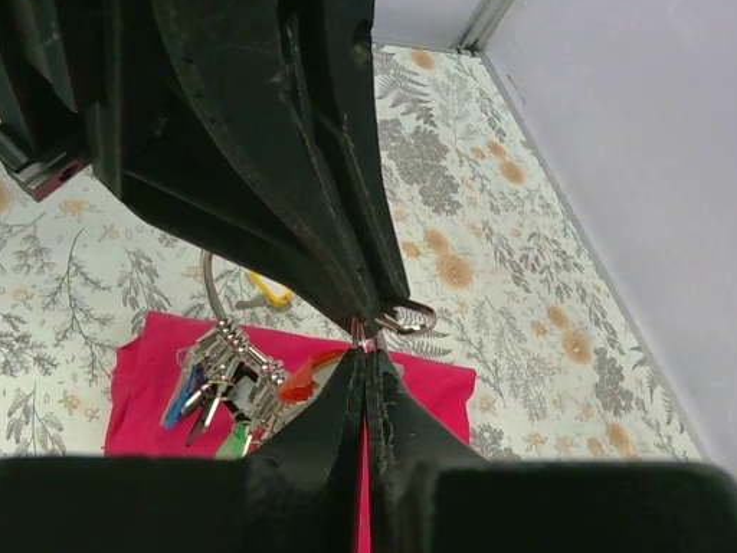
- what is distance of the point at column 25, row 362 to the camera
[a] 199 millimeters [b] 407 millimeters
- [b] 407 millimeters
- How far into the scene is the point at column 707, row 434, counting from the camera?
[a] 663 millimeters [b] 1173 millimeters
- [a] 663 millimeters
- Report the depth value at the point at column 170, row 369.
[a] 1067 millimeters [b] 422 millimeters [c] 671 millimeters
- [b] 422 millimeters
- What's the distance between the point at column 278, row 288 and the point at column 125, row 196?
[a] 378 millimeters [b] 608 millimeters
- [a] 378 millimeters
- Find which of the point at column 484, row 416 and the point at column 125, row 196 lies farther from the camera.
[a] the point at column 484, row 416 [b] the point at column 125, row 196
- [a] the point at column 484, row 416
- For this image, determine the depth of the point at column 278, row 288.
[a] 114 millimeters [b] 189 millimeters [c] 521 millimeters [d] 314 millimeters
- [c] 521 millimeters
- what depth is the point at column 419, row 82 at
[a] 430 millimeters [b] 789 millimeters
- [b] 789 millimeters
